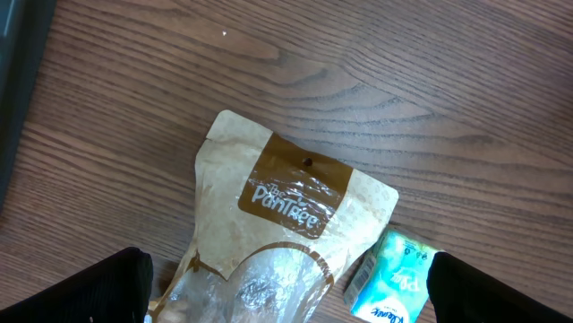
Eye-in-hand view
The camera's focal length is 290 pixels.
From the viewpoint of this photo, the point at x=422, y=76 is 9 inches away.
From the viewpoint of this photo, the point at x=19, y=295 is 10 inches away.
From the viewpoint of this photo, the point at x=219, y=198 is 8 inches away.
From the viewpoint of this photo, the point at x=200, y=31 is 9 inches away.
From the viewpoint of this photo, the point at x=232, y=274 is 8 inches away.
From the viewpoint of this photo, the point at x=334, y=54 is 9 inches away.
